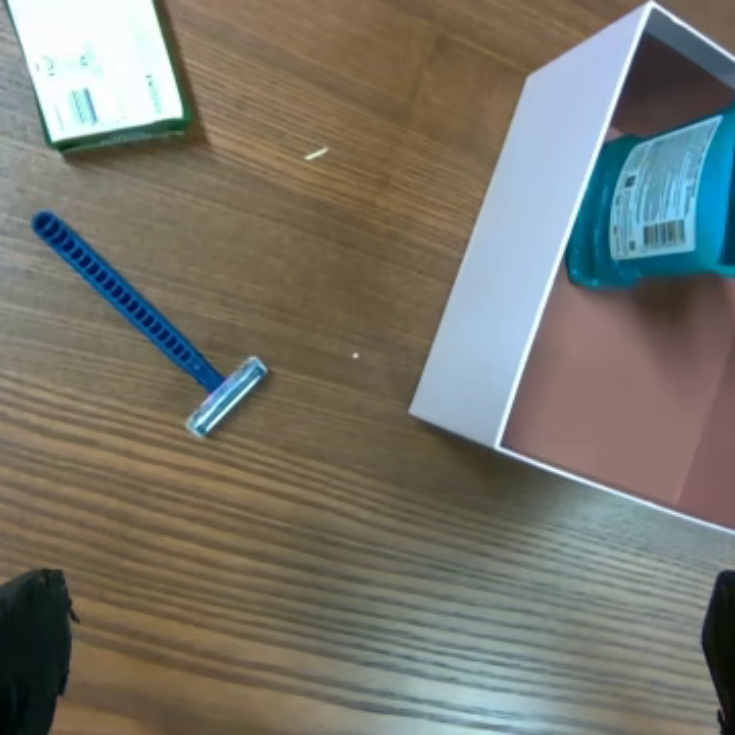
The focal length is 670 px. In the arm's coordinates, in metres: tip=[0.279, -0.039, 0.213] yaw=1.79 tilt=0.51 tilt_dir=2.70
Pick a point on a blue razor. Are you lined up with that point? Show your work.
Blue razor: pixel (229, 388)
Spot straight below the gripper: (232, 411)
Gap right in the picture ≈ -0.002 m
Gap up in the picture ≈ 0.012 m
Picture right, in the arm's axes = (cos(yaw), sin(yaw)) = (cos(1.79), sin(1.79)) = (-0.217, 0.976)
Picture up, in the arm's axes = (-sin(yaw), cos(yaw)) = (-0.976, -0.217)
Move = gap right × picture right + gap up × picture up = -0.002 × (-0.217, 0.976) + 0.012 × (-0.976, -0.217) = (-0.011, -0.005) m
New position = tip + move = (0.279, -0.039) + (-0.011, -0.005) = (0.268, -0.044) m
Length of the move = √((-0.011)² + (-0.005)²) = 0.012 m
Lined up (within 0.02 m)? 0.012 < 0.02, so yes
